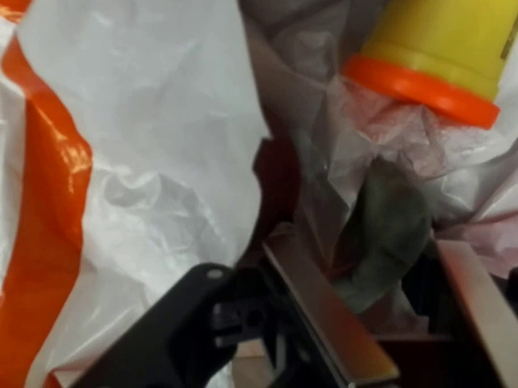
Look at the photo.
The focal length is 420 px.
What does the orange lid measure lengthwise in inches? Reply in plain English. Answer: The actual length of the orange lid is close to 1.8in.
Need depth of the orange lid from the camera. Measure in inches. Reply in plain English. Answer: The z-distance from the camera to the orange lid is 4.8in.
